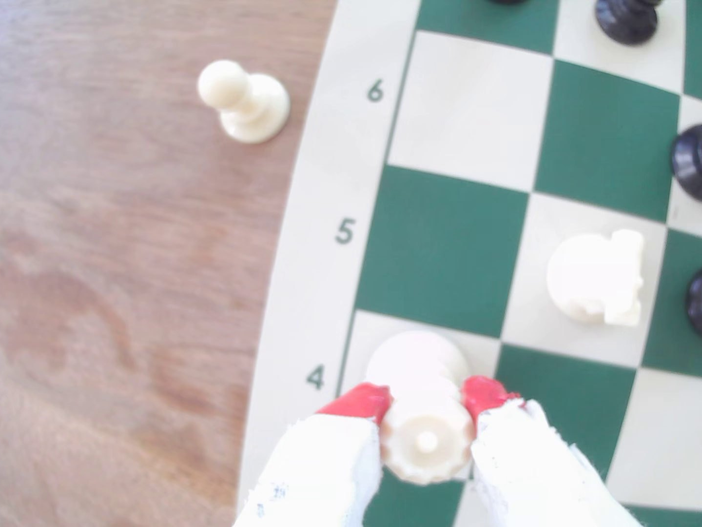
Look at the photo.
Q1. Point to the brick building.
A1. Not in the image

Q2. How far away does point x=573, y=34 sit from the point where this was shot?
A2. About 13.9 cm

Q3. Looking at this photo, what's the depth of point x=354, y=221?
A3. About 14.8 cm

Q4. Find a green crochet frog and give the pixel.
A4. Green crochet frog not found

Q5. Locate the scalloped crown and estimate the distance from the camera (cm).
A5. x=426, y=446, 9.9 cm

